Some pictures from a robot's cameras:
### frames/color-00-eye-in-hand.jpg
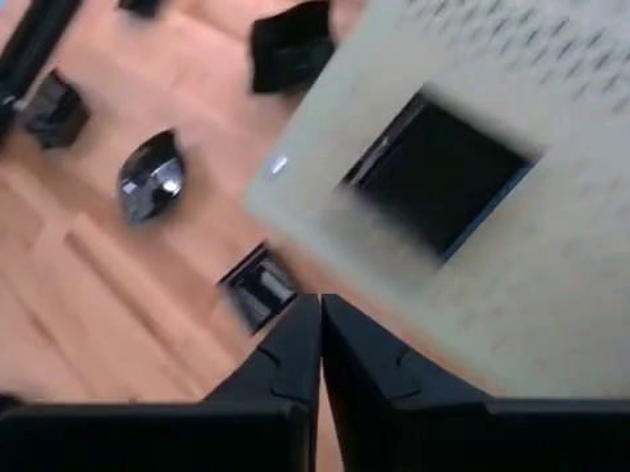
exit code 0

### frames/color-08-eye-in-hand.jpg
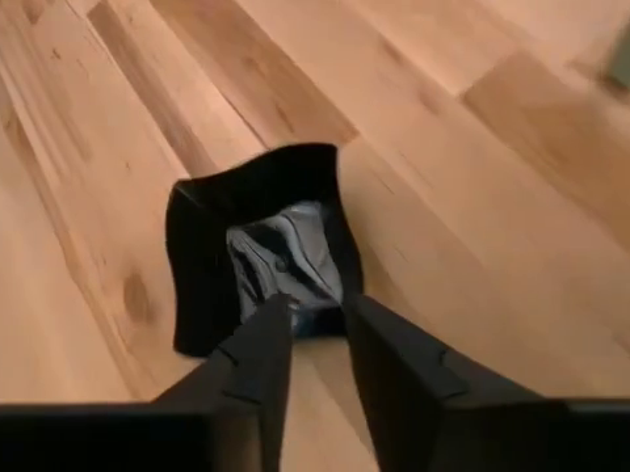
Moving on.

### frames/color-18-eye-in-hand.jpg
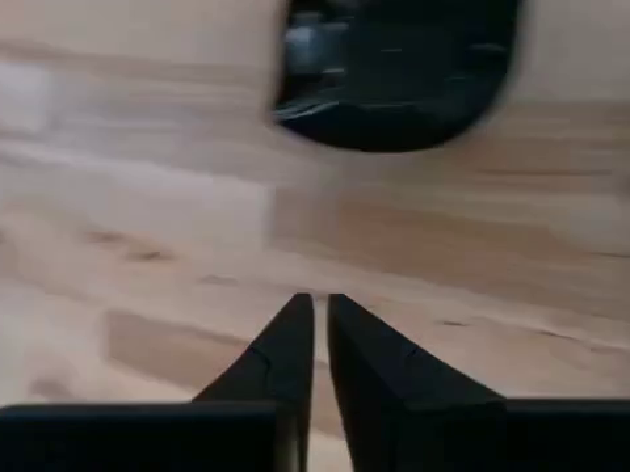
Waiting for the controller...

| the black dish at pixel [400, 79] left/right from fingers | right by 34 mm |
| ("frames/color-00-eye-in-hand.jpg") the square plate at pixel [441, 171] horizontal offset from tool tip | right by 60 mm |
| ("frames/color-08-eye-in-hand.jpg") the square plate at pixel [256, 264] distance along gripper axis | 77 mm |
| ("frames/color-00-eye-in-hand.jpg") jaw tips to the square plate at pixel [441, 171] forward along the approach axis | 93 mm |
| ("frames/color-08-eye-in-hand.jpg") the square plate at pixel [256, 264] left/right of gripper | left |
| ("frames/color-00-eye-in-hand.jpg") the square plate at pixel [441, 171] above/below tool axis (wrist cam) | up by 17 mm |
